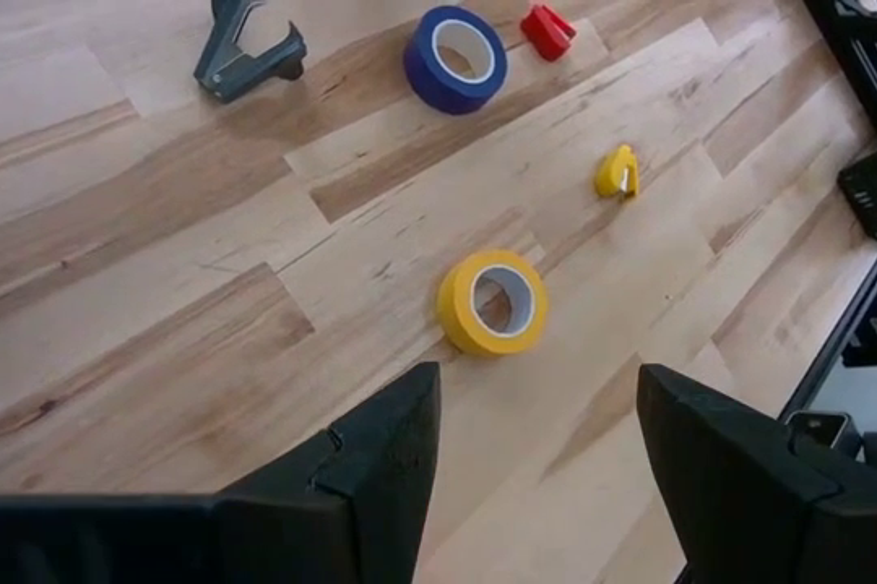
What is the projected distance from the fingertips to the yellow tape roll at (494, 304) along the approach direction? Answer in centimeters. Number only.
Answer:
21.4
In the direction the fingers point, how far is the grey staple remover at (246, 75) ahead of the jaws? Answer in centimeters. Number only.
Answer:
20.0
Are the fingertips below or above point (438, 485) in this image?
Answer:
Above.
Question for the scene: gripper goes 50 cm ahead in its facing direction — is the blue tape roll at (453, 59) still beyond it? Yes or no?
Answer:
No.
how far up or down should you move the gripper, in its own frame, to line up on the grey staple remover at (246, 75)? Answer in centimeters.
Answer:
up 7.1
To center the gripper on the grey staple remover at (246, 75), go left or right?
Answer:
left
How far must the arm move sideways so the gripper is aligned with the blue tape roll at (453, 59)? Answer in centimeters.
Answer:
left 3.7
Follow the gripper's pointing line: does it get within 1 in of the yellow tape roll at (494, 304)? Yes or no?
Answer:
No.
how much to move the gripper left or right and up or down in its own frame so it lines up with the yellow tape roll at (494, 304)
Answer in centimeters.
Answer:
left 0.9; down 6.2
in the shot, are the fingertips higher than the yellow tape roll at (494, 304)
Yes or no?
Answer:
No.
